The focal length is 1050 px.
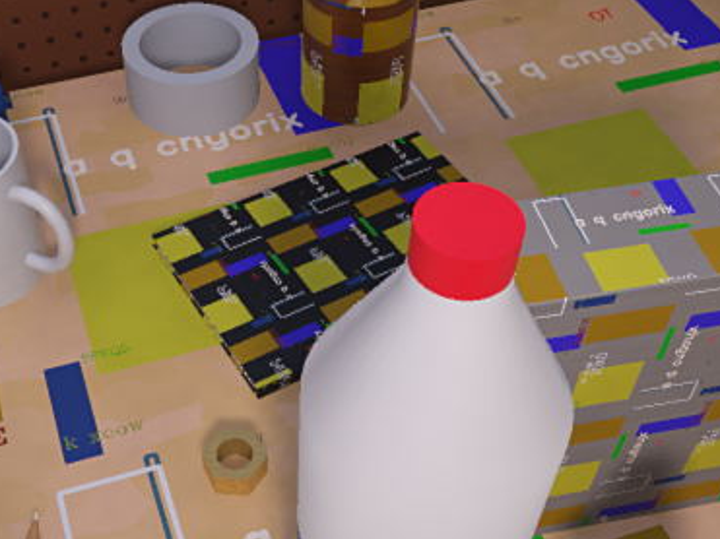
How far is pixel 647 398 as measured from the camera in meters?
0.489

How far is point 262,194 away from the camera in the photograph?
2.378 feet

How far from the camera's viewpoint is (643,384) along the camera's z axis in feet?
1.571

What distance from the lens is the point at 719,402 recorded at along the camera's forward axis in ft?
1.665

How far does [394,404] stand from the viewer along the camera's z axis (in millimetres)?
305

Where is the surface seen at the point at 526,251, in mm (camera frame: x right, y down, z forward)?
(67, -7, 434)

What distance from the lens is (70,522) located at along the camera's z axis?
55.5 centimetres

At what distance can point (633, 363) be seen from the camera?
464 mm

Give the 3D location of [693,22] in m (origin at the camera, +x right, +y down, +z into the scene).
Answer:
(0.274, -0.204, 0.907)

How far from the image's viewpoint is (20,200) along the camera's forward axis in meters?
0.605

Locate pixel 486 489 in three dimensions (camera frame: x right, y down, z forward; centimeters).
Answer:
(3.7, 6.5, 31.2)

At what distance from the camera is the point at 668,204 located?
1.500 feet
